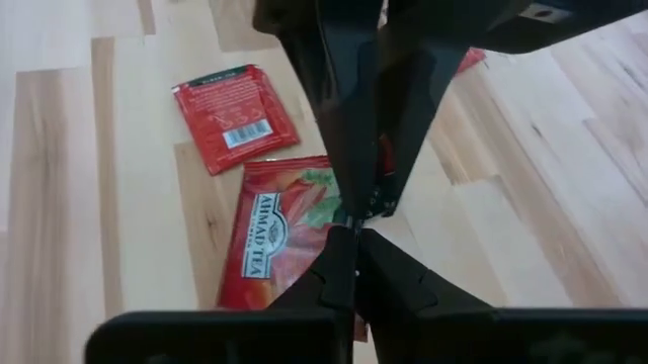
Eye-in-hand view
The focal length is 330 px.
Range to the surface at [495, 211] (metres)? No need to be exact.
0.23
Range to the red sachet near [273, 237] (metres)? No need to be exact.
0.11
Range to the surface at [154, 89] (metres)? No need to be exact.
0.22
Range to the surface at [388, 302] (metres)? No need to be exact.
0.07
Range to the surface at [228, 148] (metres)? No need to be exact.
0.21
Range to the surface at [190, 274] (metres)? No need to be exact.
0.18
